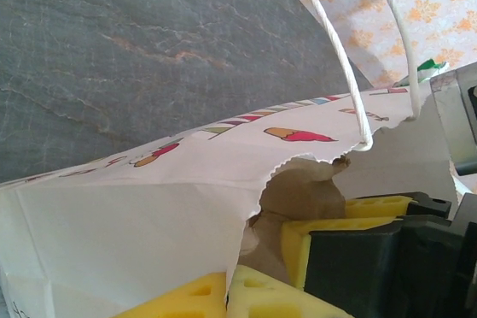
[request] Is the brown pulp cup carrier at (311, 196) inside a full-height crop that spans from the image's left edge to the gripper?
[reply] no
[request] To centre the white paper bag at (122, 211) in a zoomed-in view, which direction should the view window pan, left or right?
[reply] left
